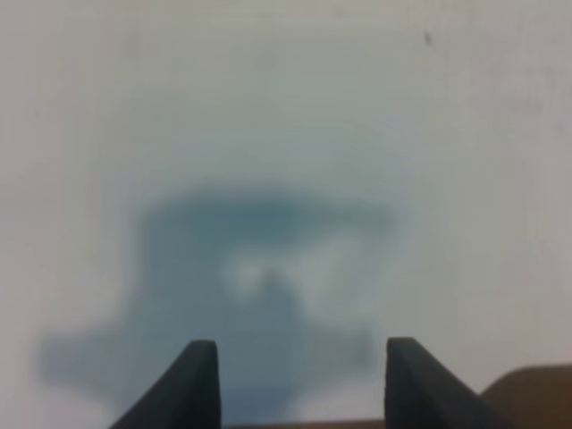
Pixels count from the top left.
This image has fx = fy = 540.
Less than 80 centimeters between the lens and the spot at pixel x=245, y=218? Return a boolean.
true
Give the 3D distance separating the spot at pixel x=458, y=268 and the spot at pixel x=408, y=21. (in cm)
20.0 centimeters
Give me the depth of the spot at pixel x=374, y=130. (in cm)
37.6 centimeters
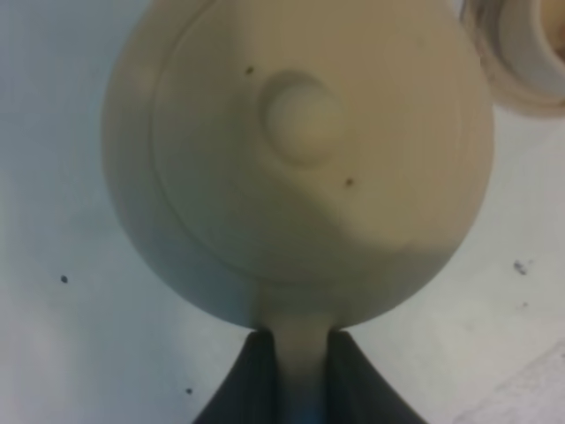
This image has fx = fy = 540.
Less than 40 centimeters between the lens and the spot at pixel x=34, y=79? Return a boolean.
true
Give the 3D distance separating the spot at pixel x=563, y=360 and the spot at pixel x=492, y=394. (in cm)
3.4 centimeters
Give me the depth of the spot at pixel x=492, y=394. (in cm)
23.7 centimeters
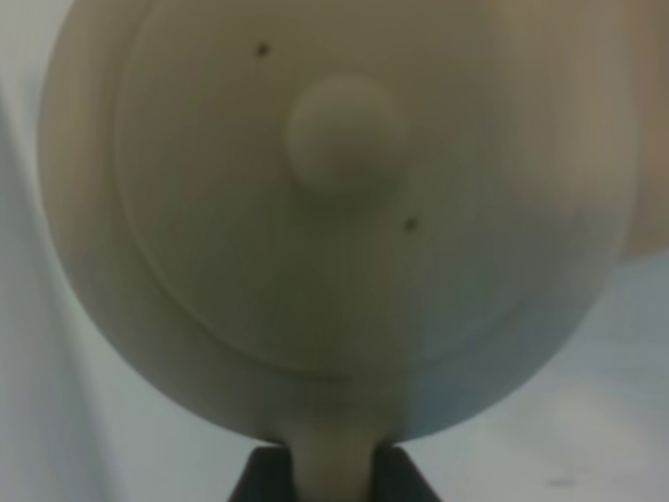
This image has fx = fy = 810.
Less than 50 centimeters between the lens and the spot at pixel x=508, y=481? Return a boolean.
true
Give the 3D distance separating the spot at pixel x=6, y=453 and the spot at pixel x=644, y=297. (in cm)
37.3 centimeters
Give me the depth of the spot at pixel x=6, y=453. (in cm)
46.3 centimeters
